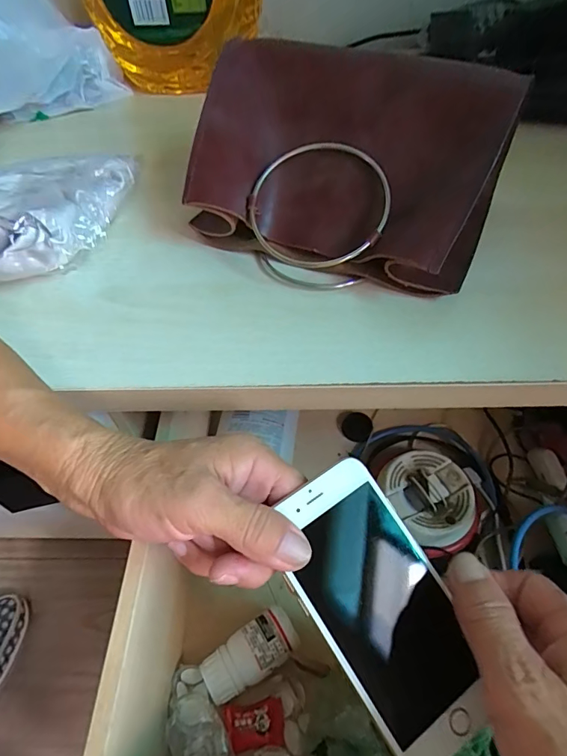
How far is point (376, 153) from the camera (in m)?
0.273
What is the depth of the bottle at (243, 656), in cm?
34.0
